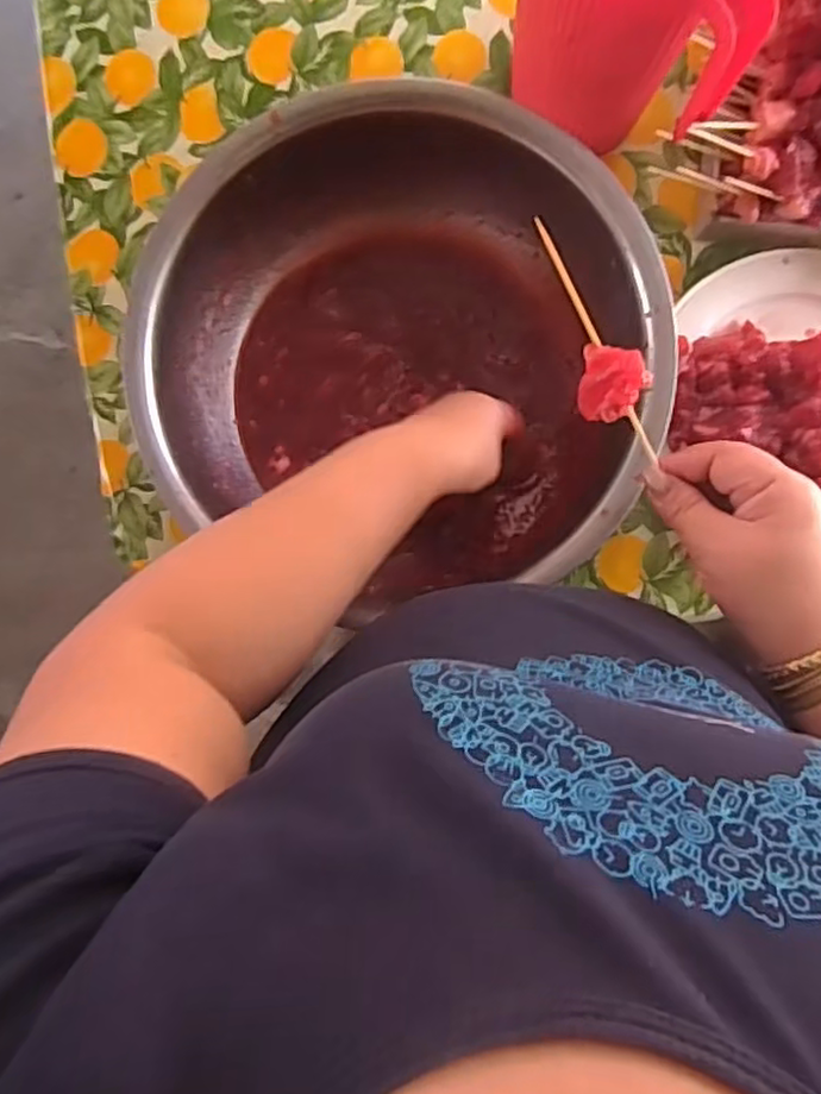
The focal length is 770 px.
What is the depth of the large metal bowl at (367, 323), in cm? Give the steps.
Opposite edges: (123, 358), (678, 358)
Real size ~ 41.9 cm
Size in pixels = 678 - 123 = 555 px
Distance from the camera = focal length * real size / size in pixels = 770 * 41.9 / 555 = 58.1 cm
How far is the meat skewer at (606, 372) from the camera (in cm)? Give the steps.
Opposite edges: (534, 218), (658, 477)
Real size ~ 16.3 cm
Size in pixels = sqrt((658 - 534)**2 + (477 - 218)**2) = 287 px
Distance from the camera = focal length * real size / size in pixels = 770 * 16.3 / 287 = 43.7 cm
